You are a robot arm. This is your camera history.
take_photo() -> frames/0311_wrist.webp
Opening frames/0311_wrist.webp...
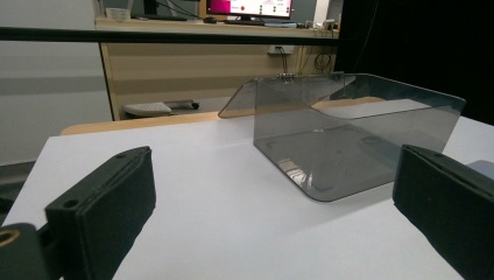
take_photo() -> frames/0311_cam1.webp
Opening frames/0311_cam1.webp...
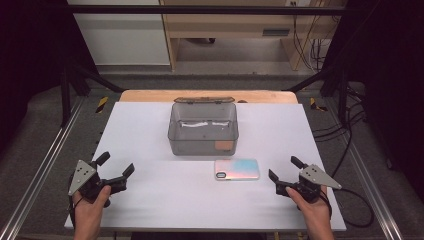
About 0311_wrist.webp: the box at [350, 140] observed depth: 24 cm
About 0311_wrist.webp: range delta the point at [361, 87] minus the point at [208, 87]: -106 cm
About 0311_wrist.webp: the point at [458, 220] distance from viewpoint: 7 cm
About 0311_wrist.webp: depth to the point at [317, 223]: 24 cm
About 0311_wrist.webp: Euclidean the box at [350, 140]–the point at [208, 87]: 135 cm
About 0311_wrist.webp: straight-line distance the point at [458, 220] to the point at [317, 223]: 19 cm
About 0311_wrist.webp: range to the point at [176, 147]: 36 cm
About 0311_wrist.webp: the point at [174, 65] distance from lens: 137 cm
